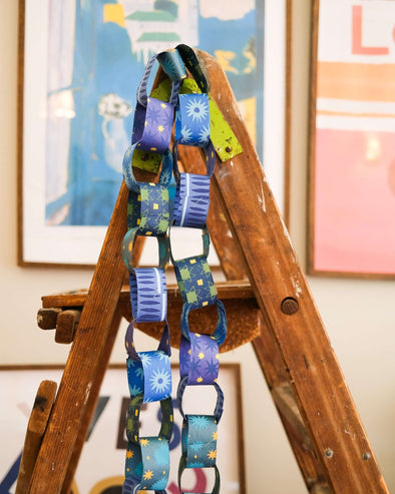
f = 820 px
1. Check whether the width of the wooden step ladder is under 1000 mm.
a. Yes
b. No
a
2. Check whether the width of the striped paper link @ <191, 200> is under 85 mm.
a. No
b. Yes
b
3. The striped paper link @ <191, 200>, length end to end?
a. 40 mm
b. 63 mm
b
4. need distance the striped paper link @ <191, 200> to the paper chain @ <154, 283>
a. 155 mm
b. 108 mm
b
